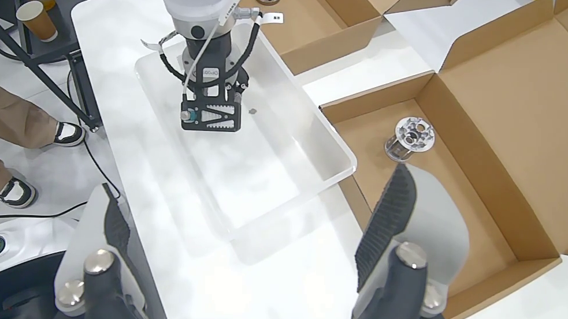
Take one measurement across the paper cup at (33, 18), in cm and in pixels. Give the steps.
Real size ≈ 11.7 cm
Opposite edges: (25, 3), (46, 42)
Apparent size = √((46 − 25)² + (42 − 3)²) = 44 px
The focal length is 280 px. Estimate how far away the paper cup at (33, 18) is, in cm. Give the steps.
Distance from the camera = focal length × real size ÷ apparent size = 280 × 11.7 ÷ 44 = 74.5 cm
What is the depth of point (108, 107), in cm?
47.5
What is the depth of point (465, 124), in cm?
41.7
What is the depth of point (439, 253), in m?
0.078
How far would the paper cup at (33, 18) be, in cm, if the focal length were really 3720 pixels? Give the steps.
Distance from the camera = focal length × real size ÷ apparent size = 3720 × 11.7 ÷ 44 = 989.2 cm
